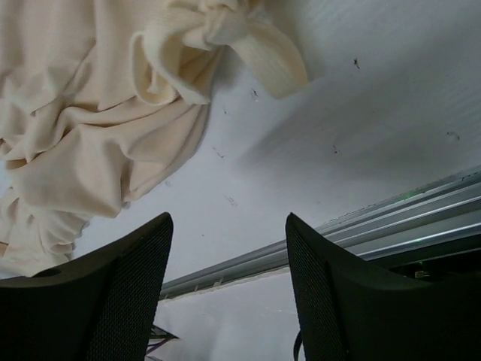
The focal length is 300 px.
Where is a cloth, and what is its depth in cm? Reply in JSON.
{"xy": [106, 79], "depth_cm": 15.9}
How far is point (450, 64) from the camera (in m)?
0.119
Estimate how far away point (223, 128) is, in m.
0.178
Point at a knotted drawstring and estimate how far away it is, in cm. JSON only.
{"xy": [177, 45], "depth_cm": 10.6}
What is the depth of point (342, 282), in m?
0.068
